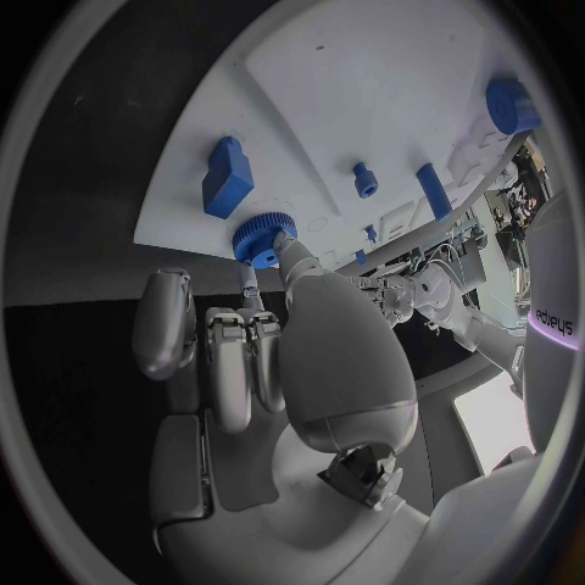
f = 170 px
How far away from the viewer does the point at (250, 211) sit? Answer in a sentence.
The distance from the camera to the point at (250, 211) comes out to 11.2 cm.
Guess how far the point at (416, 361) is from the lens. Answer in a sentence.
In this image, the depth of the point at (416, 361) is roughly 238.6 cm.
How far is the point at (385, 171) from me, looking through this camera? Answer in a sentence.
Measured from the camera, the point at (385, 171) is 9.2 cm away.
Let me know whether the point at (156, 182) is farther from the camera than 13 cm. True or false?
false
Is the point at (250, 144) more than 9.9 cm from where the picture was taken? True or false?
false
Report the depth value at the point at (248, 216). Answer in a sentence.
Measured from the camera, the point at (248, 216) is 11.6 cm away.
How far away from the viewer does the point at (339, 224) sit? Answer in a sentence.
In this image, the depth of the point at (339, 224) is roughly 17.9 cm.
